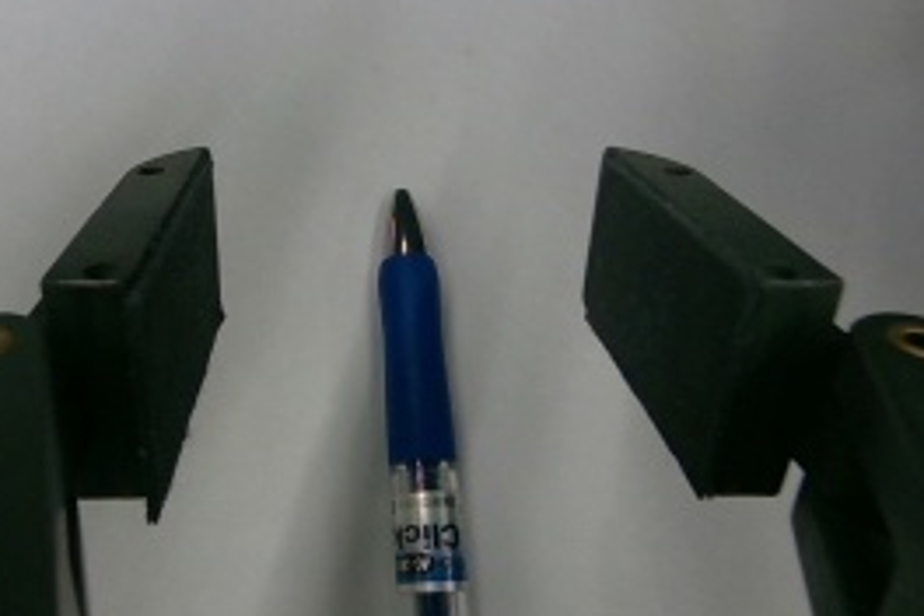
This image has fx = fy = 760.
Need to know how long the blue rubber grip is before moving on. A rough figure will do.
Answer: approximately 37 millimeters
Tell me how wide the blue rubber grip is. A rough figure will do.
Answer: approximately 10 millimeters
